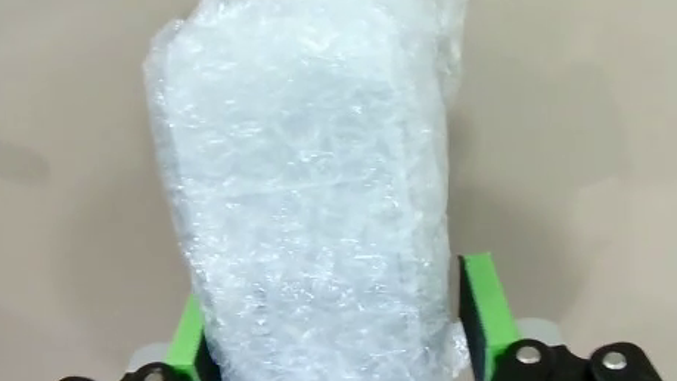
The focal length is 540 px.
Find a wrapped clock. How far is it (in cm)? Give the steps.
Location: (313, 174)
Edge pixels: (165, 188), (447, 189)
Span in the image = sqrt((447 - 165)^2 + (189 - 188)^2) = 282 px
Real span ≈ 5.6 cm
Distance from the camera = focal length * real span / span in the image = 540 * 5.6 / 282 = 10.7 cm
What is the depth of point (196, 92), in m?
0.097
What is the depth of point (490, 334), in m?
0.105
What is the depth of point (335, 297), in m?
0.106
